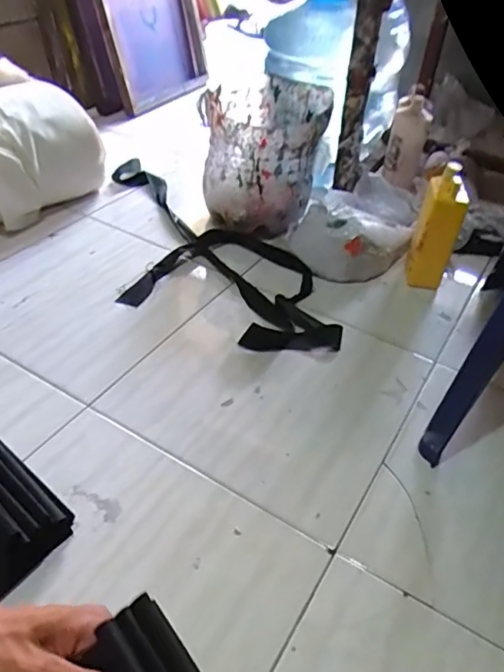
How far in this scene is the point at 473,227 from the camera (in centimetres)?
108.7

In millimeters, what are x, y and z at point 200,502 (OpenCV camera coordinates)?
(-63, 202, 650)

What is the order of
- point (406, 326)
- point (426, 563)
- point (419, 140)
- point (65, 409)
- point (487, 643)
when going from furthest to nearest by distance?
point (419, 140), point (406, 326), point (65, 409), point (426, 563), point (487, 643)

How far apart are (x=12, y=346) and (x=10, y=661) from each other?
587 millimetres

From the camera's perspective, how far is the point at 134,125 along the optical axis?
1602 mm

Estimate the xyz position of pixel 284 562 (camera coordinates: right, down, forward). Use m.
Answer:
(0.037, 0.258, 0.611)

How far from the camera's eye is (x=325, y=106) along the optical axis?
1.013m

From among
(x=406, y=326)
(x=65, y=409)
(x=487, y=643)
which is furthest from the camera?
(x=406, y=326)

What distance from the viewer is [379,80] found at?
48.56 inches

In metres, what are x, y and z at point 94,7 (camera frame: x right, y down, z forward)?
(-0.360, -0.749, 1.222)

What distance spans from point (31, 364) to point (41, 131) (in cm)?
47.4

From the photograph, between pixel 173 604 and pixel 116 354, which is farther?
pixel 116 354

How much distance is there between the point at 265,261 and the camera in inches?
40.45

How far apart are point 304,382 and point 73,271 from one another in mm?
468

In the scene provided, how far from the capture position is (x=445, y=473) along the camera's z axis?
70.5 centimetres

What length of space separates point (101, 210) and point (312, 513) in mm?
788

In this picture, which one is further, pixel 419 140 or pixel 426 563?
pixel 419 140

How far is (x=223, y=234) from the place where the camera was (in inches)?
40.73

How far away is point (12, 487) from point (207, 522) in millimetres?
226

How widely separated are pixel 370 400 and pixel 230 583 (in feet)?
1.120

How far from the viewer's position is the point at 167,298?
0.945 m

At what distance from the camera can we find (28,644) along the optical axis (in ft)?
1.054

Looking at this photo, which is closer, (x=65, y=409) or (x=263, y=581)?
(x=263, y=581)
